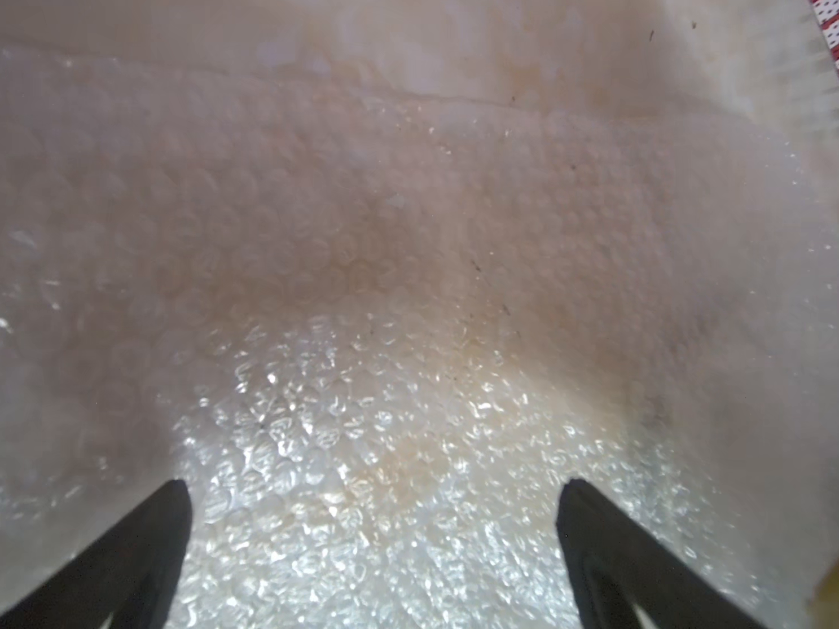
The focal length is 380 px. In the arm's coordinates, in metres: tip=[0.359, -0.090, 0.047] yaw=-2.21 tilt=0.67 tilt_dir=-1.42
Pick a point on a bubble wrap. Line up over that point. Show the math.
Bubble wrap: pixel (352, 409)
Where the gripper would land: (318, 446)
Error right in the picture ≈ 0.013 m
Error up in the picture ≈ 0.010 m
Picture right, in the arm's axes = (cos(yaw), sin(yaw)) = (cos(-2.21), sin(-2.21)) = (-0.597, -0.803)
Picture up, in the arm's axes = (-sin(yaw), cos(yaw)) = (0.803, -0.597)
Move = error right · picture right + error up · picture up = 0.013 · (-0.597, -0.803) + 0.010 · (0.803, -0.597) = (0.000, -0.016) m
Goal = tip + move = (0.359, -0.090) + (0.000, -0.016) = (0.359, -0.106) m
Distance to move = √(0.000² + (-0.016)²) = 0.016 m
Lined up to begin with (within 0.02 m)? 0.016 < 0.02, so yes
